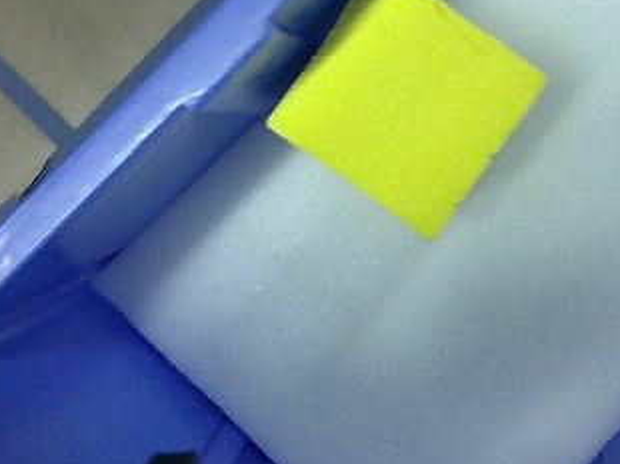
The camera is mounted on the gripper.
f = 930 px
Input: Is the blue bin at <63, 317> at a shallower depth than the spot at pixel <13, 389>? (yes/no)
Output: no
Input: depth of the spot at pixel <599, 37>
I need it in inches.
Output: About 11.8 in.
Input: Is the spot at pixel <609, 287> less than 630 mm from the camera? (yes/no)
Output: yes
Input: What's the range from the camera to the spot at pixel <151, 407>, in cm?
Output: I'd estimate 31.1 cm.
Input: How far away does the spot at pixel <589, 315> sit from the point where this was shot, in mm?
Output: 318 mm, roughly.
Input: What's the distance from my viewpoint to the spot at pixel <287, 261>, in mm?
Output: That's 325 mm.
